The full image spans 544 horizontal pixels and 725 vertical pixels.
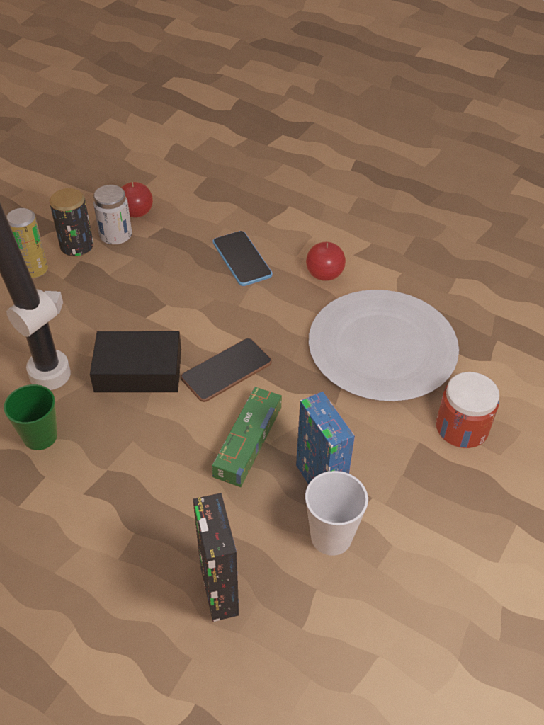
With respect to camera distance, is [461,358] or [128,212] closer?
[461,358]

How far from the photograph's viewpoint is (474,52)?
218.7 centimetres

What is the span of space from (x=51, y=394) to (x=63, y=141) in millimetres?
814

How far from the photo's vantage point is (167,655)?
1.136 metres

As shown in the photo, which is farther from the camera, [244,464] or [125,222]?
[125,222]

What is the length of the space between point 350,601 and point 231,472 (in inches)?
10.30

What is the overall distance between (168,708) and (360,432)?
52.5 cm

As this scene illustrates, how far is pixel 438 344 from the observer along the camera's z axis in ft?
4.922

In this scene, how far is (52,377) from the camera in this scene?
4.625 ft

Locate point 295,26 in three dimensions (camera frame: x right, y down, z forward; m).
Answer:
(0.064, -0.904, 2.261)

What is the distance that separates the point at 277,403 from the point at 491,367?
0.397 m

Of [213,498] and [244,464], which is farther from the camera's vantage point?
[244,464]

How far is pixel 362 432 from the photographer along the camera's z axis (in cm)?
138.3

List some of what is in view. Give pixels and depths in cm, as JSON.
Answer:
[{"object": "phone", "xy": [242, 258], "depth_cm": 164.4}, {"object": "cup", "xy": [334, 506], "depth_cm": 125.0}]

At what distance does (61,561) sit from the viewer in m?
1.225

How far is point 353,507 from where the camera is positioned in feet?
4.024

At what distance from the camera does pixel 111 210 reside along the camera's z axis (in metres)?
1.610

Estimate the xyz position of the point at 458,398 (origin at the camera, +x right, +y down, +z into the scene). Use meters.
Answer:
(0.290, 0.057, 1.305)
